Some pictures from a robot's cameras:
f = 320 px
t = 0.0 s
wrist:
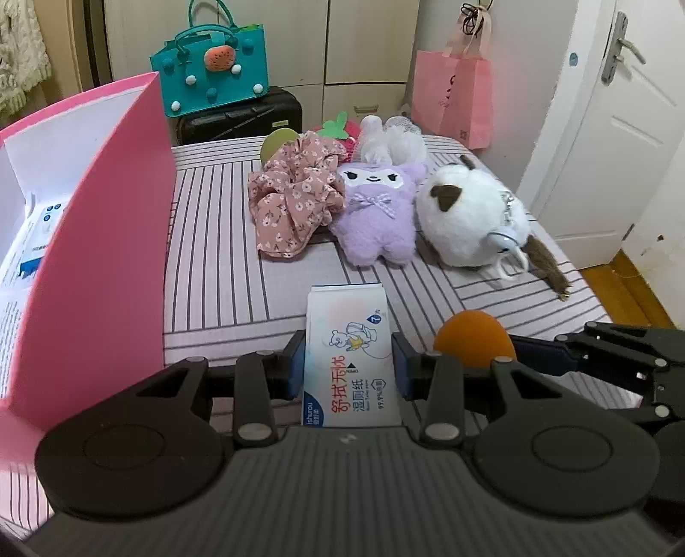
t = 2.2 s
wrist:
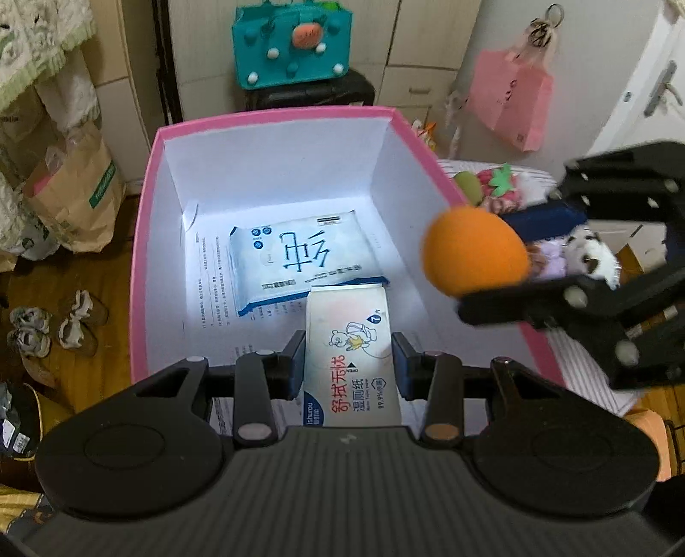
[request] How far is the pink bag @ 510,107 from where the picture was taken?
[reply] 80.0cm
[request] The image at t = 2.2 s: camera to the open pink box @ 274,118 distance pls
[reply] 22.7cm
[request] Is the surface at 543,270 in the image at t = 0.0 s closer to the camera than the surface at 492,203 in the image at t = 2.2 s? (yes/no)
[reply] yes
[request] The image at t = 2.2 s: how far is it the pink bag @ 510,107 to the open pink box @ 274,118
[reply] 88.2cm
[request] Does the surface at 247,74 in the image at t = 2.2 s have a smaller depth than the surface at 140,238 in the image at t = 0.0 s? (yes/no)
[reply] no
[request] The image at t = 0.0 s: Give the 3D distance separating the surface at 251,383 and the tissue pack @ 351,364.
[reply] 6.2cm
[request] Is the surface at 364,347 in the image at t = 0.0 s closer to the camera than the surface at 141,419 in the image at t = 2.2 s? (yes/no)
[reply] no
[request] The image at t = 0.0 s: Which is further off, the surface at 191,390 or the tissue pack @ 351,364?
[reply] the tissue pack @ 351,364
